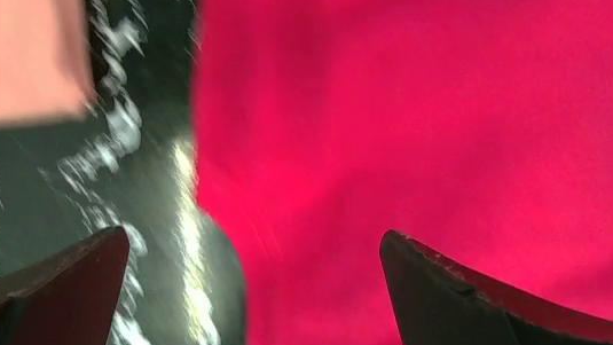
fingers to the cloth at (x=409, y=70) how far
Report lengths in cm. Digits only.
15.6
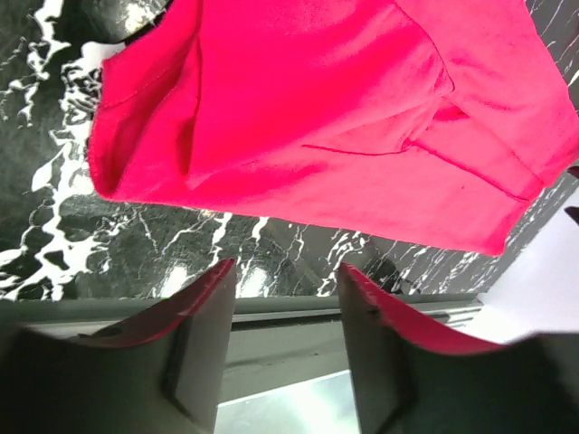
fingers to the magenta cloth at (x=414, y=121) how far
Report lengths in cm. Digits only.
20.1
